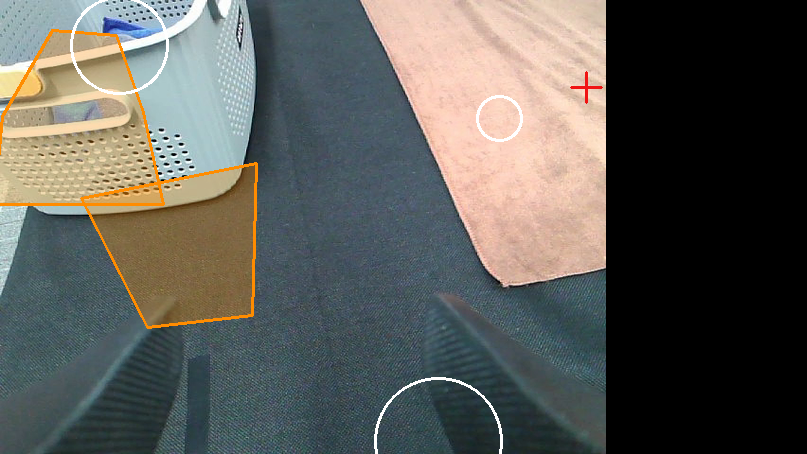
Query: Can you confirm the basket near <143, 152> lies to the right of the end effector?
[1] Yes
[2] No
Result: 2
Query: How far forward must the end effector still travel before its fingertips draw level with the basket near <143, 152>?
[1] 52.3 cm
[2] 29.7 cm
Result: 2
